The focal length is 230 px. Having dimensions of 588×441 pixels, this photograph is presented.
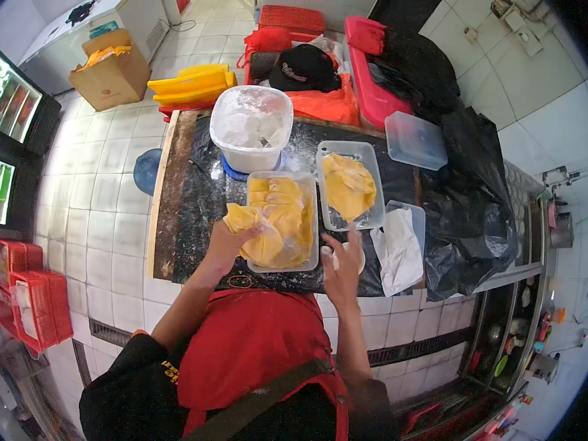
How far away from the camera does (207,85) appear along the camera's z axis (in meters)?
0.670

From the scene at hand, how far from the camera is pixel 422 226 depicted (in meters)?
0.655

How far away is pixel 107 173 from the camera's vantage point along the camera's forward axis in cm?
129.1

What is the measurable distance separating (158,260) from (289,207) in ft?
1.240

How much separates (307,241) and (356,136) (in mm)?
369

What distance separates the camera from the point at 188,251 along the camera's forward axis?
0.539 meters

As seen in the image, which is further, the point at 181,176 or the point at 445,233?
the point at 445,233

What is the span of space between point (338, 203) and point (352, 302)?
28.5cm

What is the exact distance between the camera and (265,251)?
0.439 meters

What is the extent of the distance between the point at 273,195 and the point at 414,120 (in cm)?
53.0

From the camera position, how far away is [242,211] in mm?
419

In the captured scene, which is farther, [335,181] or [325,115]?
[325,115]

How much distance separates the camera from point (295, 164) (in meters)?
0.608

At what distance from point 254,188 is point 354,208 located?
27.7 centimetres

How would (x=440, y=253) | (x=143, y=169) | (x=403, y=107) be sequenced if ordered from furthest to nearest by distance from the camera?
1. (x=143, y=169)
2. (x=403, y=107)
3. (x=440, y=253)

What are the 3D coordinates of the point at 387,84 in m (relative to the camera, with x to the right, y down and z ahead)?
(0.369, -0.516, 0.701)

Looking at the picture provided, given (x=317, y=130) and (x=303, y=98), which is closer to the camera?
(x=317, y=130)

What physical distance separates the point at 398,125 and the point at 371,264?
17.47 inches

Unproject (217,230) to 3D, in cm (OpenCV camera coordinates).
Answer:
(-13.9, 1.8, 39.9)

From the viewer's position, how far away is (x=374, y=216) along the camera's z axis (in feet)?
1.990

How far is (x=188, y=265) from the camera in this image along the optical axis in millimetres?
532

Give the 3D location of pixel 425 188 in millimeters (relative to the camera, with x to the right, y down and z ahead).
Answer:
(444, -105, 666)

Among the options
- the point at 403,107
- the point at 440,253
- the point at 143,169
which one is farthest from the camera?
the point at 143,169
